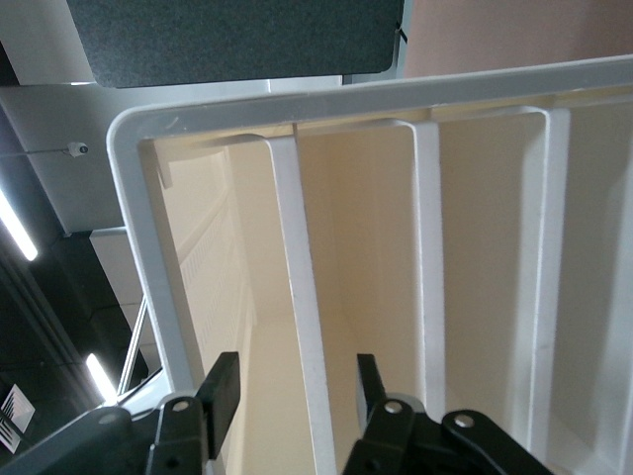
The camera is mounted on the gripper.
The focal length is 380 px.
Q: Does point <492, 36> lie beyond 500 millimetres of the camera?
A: no
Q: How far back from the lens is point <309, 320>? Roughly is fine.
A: 186 millimetres
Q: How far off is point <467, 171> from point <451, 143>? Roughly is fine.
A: 29 millimetres
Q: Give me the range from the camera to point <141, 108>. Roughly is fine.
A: 151 millimetres
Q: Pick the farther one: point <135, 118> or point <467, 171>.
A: point <467, 171>
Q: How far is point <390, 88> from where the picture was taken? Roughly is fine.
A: 161 millimetres
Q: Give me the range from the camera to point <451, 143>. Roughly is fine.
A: 219 millimetres
